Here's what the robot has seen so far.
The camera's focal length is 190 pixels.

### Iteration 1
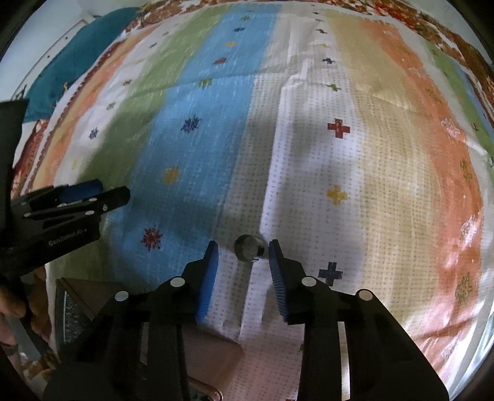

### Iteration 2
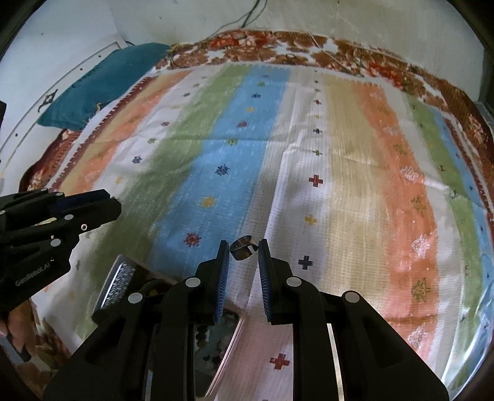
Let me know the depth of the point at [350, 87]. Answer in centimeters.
41

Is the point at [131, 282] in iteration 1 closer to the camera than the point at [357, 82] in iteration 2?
Yes.

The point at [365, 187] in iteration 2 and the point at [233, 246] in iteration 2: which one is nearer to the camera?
point at [233, 246] in iteration 2

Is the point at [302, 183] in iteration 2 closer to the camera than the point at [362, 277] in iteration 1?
No.

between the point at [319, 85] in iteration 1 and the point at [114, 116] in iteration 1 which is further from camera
point at [114, 116] in iteration 1

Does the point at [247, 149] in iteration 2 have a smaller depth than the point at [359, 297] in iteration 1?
No.

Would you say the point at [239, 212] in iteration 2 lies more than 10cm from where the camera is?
Yes.

